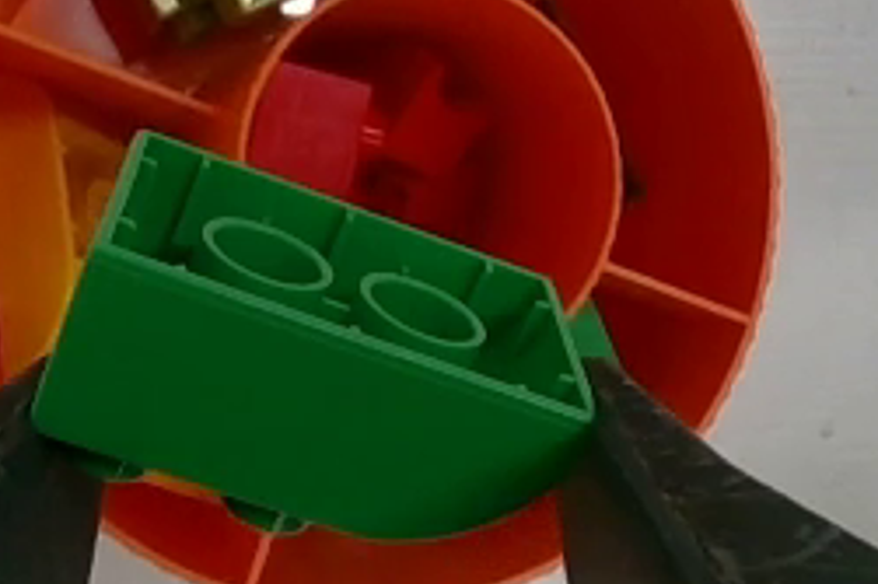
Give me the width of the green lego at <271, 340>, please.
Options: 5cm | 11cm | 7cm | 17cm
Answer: 5cm
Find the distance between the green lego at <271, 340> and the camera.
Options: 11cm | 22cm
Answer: 11cm
